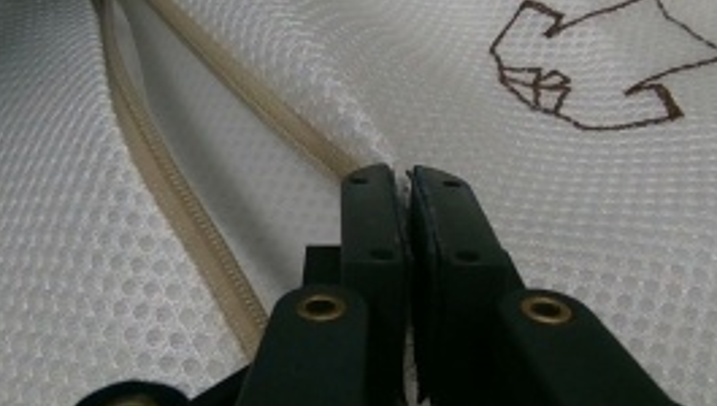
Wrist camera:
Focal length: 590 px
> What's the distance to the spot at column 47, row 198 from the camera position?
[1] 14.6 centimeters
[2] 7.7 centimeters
1
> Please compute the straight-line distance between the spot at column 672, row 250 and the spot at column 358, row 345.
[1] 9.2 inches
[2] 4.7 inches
2
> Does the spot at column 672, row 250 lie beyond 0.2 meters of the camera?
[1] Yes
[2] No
2
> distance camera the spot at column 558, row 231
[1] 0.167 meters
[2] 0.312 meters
1
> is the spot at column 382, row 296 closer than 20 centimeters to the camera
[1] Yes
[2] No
1
